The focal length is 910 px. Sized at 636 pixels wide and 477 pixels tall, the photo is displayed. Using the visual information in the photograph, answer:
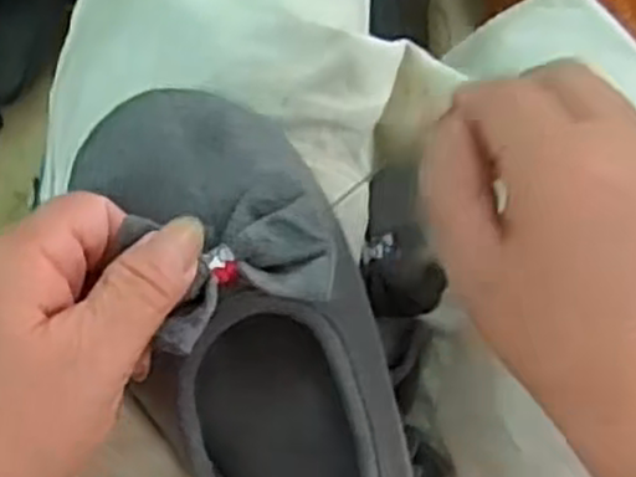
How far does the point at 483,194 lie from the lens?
0.311 metres

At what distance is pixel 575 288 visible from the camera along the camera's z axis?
29.4cm

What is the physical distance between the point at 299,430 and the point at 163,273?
3.98 inches

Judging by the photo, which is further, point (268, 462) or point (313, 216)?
point (268, 462)

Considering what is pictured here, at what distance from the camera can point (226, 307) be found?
0.311m

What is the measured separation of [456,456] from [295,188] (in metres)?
0.155

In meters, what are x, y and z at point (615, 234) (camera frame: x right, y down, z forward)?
(0.092, 0.000, 0.293)

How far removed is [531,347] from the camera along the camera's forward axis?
304 mm

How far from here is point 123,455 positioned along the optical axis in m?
0.343

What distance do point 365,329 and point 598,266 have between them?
0.093m

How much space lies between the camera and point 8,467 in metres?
0.244

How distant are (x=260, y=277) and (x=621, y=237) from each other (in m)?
0.116

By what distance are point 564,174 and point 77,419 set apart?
0.544 ft

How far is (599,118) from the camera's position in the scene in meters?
0.303

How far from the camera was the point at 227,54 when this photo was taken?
0.355 meters

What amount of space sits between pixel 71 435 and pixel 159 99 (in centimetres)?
12.2

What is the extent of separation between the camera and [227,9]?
0.359 metres

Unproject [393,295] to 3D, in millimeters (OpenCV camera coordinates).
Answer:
(34, 28, 419)

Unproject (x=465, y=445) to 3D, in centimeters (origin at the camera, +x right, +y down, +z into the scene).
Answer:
(6.4, 9.2, 39.5)
